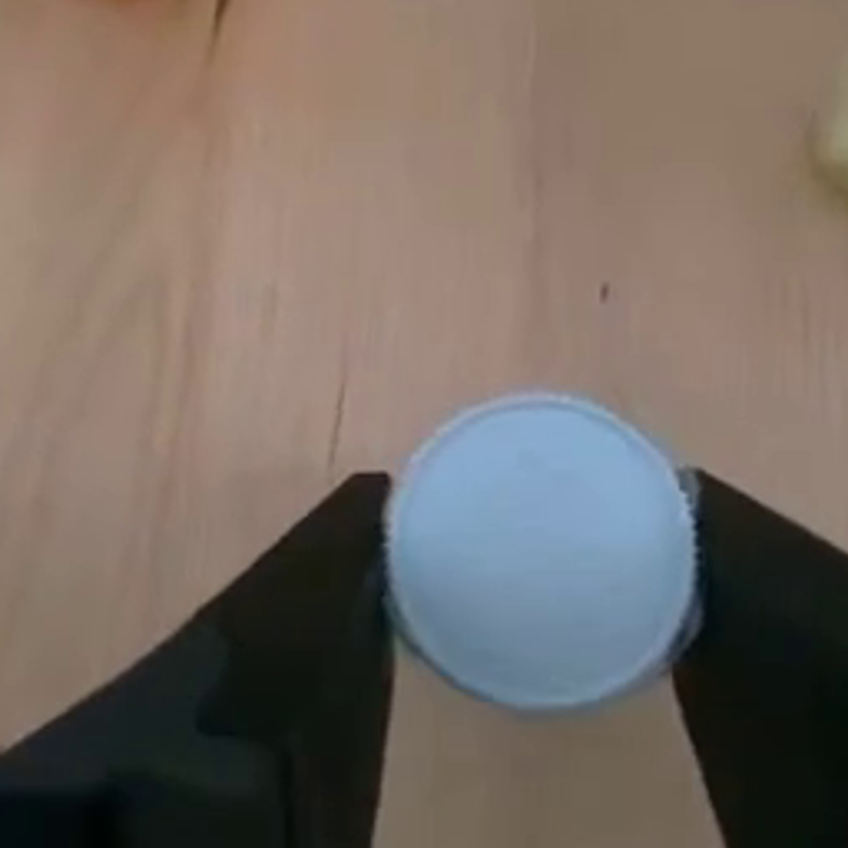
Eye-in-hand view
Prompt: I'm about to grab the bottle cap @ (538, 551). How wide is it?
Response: 2.6 cm

